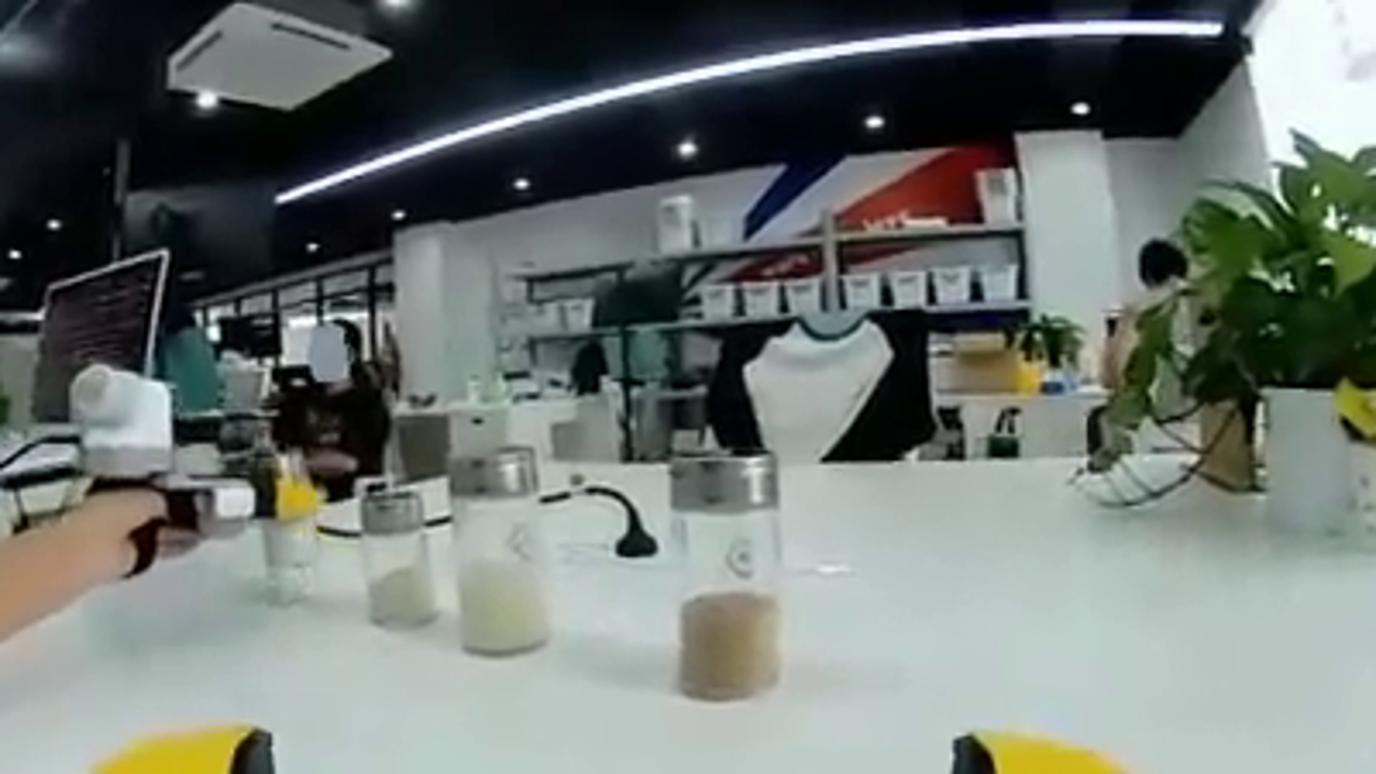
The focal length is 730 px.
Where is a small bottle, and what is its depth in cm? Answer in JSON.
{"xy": [393, 521], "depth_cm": 46.9}
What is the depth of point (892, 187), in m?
4.860
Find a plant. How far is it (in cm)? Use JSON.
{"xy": [1050, 338], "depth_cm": 266.8}
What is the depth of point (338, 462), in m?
2.474
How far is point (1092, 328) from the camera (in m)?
4.038
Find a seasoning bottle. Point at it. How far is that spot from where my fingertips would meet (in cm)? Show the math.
Where the fingertips would meet: pixel (670, 712), depth ≈ 12.8 cm
Seasoning bottle: pixel (724, 493), depth ≈ 33.9 cm
Forward = object depth - fingertip depth = 33.9 - 12.8 = 21.1 cm
Right of the fingertips ≈ 4.3 cm
Down from the fingertips ≈ -1.9 cm
Distance = sqrt(forward^2 + right^2 + down^2) = sqrt(21.1^2 + 4.3^2 + (-1.9)^2) = 21.6 cm
